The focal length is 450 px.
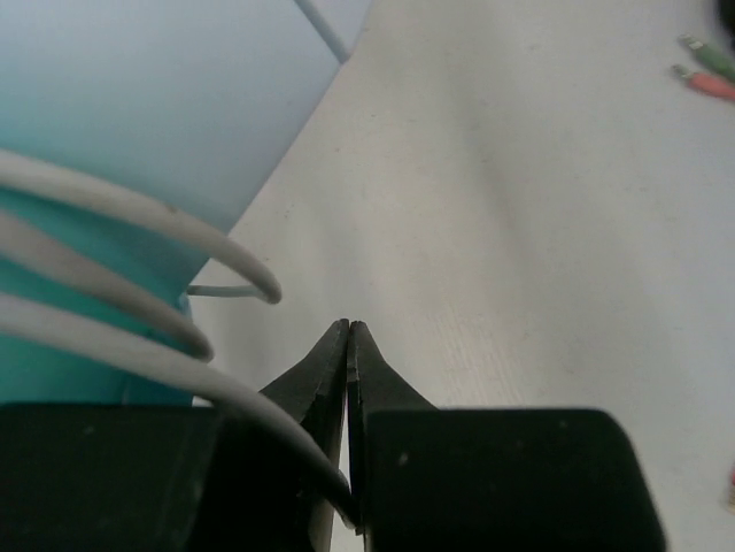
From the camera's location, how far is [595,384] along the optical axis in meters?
0.247

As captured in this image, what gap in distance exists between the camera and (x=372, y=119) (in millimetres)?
299

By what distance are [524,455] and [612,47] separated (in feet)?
1.072

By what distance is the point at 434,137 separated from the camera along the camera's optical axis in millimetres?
289

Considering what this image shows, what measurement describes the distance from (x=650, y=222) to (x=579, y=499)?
27.6 centimetres

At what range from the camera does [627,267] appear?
255 mm

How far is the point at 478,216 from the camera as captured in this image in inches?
10.82

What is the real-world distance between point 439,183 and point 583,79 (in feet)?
0.364

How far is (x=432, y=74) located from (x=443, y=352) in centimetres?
18.2

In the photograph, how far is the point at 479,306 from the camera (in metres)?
0.266

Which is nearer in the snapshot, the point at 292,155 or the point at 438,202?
the point at 438,202

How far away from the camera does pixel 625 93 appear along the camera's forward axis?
0.272m

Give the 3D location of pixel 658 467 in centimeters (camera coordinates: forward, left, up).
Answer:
(23.5, -15.4, -9.7)

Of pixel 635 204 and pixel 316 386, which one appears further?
pixel 635 204

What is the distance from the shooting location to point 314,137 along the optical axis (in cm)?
30.4

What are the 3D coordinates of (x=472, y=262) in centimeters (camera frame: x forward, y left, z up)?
(27.1, -6.3, 1.2)

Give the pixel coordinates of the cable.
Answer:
(172, 222)

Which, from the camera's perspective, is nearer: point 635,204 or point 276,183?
point 635,204
